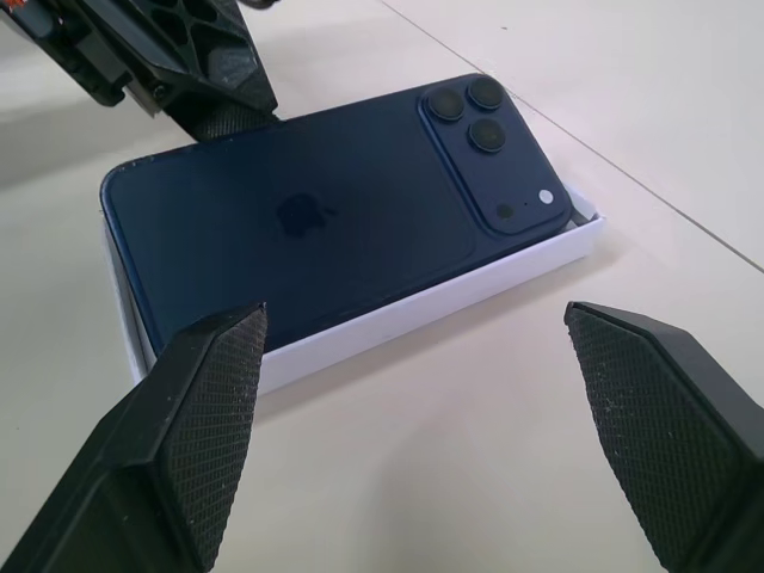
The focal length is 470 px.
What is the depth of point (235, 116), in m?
0.156
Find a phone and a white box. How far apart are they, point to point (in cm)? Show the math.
Phone: pixel (327, 215), depth ≈ 15.8 cm
White box: pixel (325, 349), depth ≈ 15.4 cm
Difference in the image plane ≈ 4.4 cm
Depth difference = 15.8 - 15.4 = 0.4 cm
Straight-line distance = sqrt(difference in the image plane^2 + depth difference^2) = sqrt(4.4^2 + 0.4^2) = 4.4 cm
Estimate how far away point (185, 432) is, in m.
0.062
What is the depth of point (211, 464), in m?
0.069
